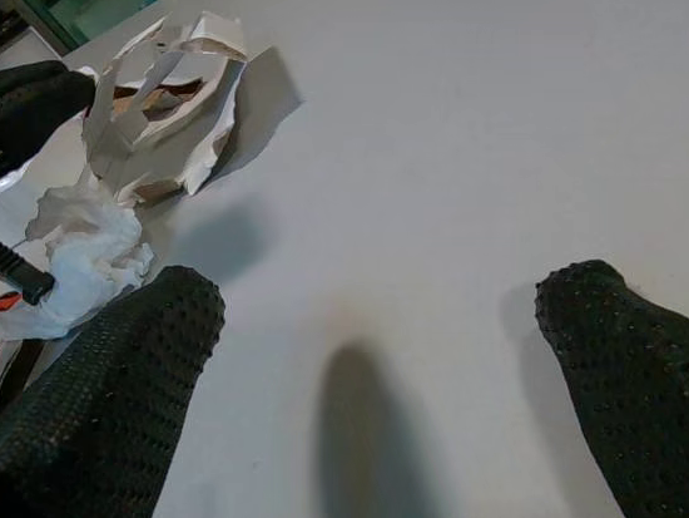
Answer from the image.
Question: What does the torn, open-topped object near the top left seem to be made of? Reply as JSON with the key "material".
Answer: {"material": "paper"}

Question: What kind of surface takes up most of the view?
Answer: It is a plain, smooth, pale grey or white surface.

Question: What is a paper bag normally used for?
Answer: It is normally used for holding and carrying things such as food or shopping.

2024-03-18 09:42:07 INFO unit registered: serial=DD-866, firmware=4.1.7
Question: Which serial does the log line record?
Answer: DD-866

Question: How much distance separates the camera from point (431, 375), in meters?
Answer: Estimated at 0.119 meters.

Question: The spot at (87, 260) vs point (409, 287): is the first one farther from the camera? Write 1 for yes and 0 for no.
Answer: 1

